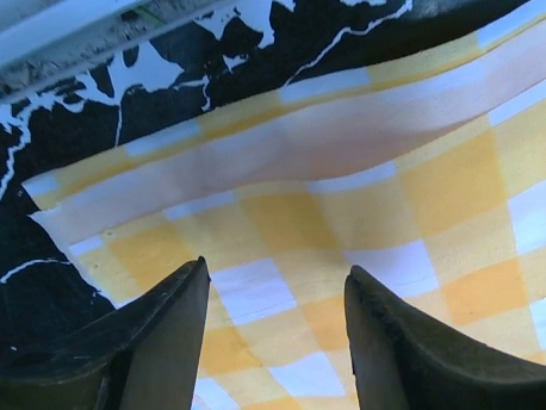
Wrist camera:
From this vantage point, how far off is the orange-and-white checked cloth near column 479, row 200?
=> Roughly 140 mm
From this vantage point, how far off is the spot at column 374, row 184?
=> Roughly 142 mm
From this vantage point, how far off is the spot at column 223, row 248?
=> Roughly 161 mm
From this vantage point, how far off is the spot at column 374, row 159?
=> Roughly 138 mm
